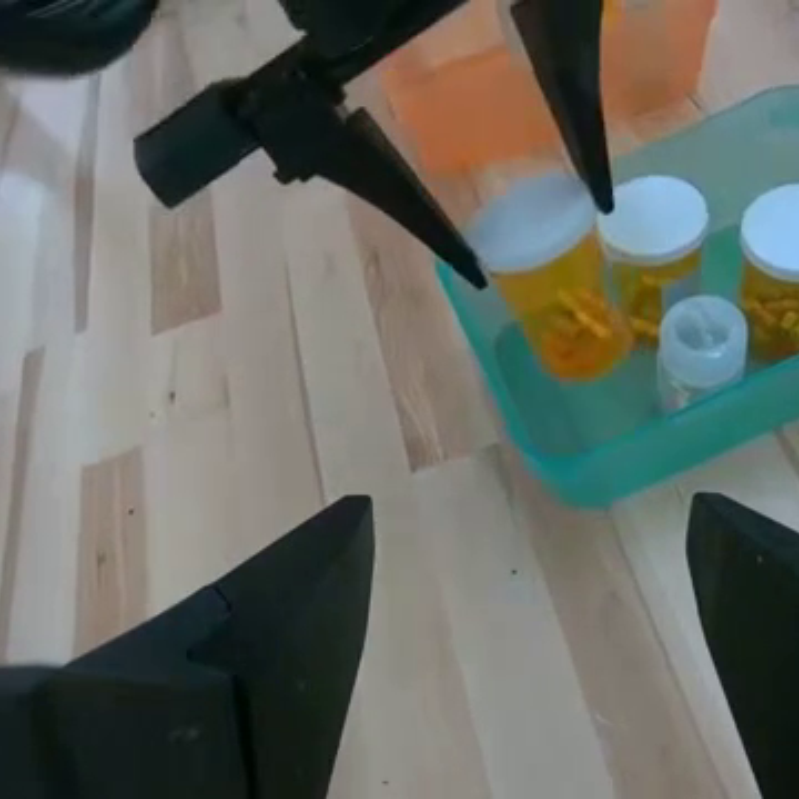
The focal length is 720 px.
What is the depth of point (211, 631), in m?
0.066
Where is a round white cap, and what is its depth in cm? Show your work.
Location: (533, 223)
Endpoints: (479, 254), (585, 190)
Span in the image = √((585 - 479)² + (254 - 190)²) = 124 px
Physical span ≈ 4.1 cm
Distance = focal length × physical span / span in the image = 720 × 4.1 / 124 = 23.8 cm
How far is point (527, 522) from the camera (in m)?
0.314
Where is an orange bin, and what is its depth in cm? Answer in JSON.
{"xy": [460, 78], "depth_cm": 38.0}
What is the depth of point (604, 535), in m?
0.303
